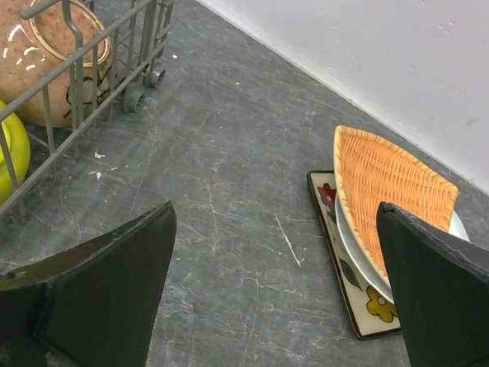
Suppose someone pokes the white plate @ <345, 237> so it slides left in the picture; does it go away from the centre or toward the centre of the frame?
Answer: toward the centre
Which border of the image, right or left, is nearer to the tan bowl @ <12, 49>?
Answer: left
